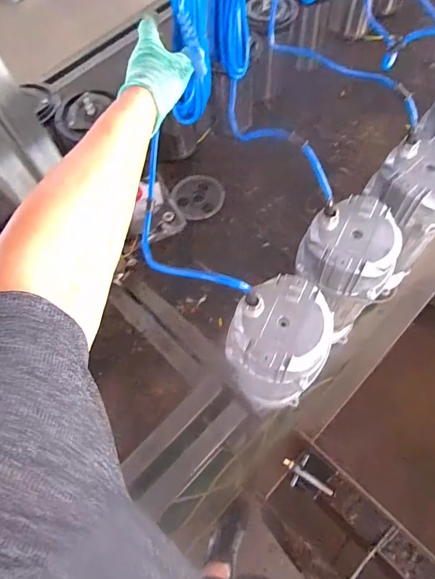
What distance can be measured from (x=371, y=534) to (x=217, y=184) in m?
0.788

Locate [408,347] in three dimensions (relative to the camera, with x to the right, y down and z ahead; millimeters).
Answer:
(470, 143, 940)

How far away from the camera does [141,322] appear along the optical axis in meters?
0.784

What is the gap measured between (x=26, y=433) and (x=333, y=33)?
3.835 ft

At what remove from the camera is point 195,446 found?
27.21 inches

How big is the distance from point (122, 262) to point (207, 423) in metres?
0.376

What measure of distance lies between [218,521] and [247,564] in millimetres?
162

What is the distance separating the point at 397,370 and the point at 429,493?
292 millimetres

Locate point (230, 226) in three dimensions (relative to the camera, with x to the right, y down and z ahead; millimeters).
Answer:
(30, -145, 880)

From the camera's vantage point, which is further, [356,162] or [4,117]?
[356,162]

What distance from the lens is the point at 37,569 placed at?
189mm

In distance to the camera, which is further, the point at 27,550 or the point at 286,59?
the point at 286,59

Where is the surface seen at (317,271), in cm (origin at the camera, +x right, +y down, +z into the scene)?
(13.7, -2.4, 52.2)

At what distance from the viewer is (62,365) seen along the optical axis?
254 mm

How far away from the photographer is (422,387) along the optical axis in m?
0.944

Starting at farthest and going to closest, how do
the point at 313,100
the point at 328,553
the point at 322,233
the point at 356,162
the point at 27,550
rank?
the point at 313,100
the point at 356,162
the point at 328,553
the point at 322,233
the point at 27,550

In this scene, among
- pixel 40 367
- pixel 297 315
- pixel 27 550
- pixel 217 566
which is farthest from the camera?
pixel 217 566

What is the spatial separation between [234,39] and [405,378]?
844 millimetres

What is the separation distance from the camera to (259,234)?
0.866 m

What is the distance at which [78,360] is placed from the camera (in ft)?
0.889

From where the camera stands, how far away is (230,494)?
1.384 m

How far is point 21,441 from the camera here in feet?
0.696

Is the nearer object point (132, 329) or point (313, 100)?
point (132, 329)
